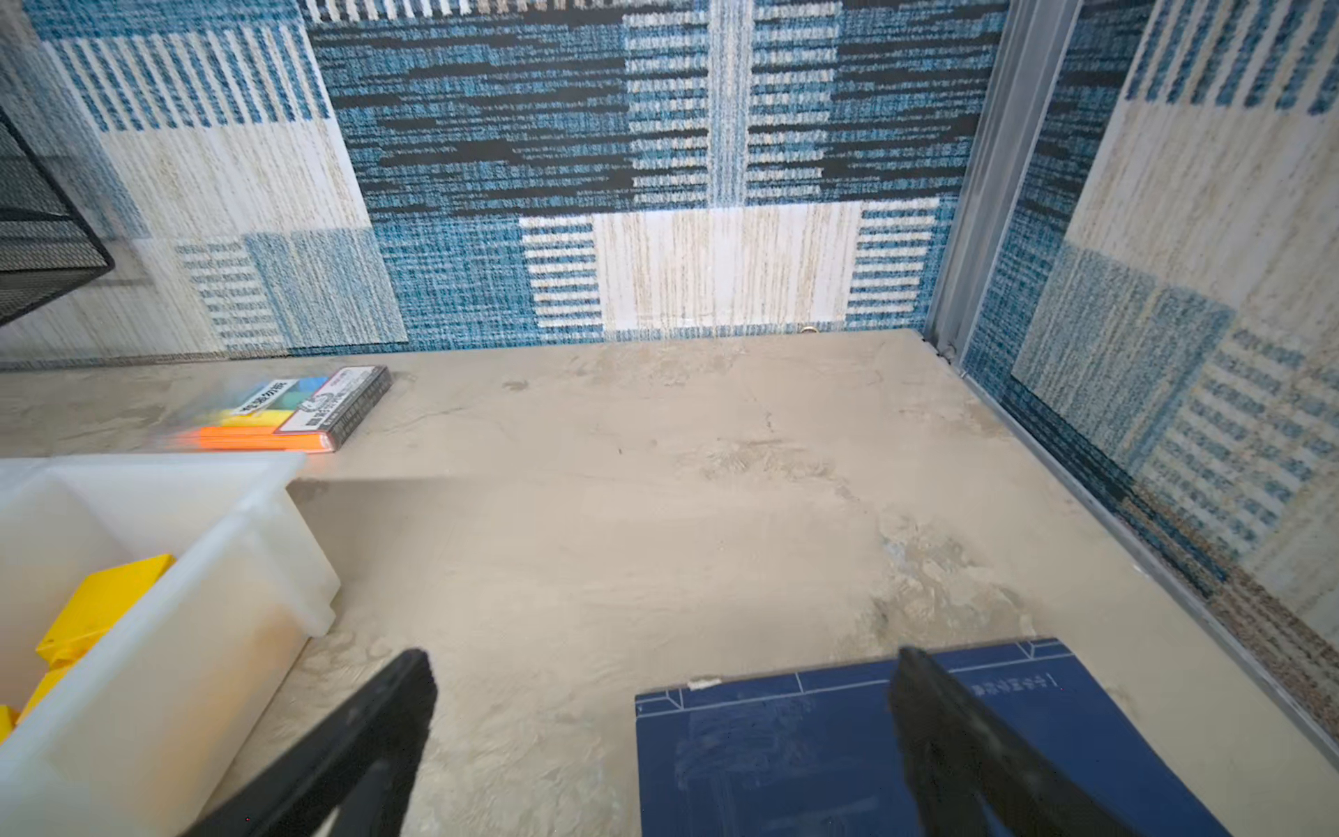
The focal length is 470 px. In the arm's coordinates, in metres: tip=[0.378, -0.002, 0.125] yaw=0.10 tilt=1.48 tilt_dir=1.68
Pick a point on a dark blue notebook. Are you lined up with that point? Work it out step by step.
Dark blue notebook: at (797, 761)
Spot straight below the gripper: below the image
Gap right in the image ≈ 0.045 m
Gap up in the image ≈ 0.028 m
Image right, in the arm's axes = (cos(yaw), sin(yaw)) = (cos(0.10), sin(0.10)) = (0.995, 0.100)
Image up, in the arm's axes = (-sin(yaw), cos(yaw)) = (-0.100, 0.995)
Move = gap right × image right + gap up × image up = 0.045 × (0.995, 0.100) + 0.028 × (-0.100, 0.995) = (0.042, 0.032) m
New position = tip + move = (0.378, -0.002) + (0.042, 0.032) = (0.420, 0.030) m
Distance to move = √(0.042² + 0.032²) = 0.053 m
Lined up (within 0.02 m)? 0.053 ≥ 0.02, so no
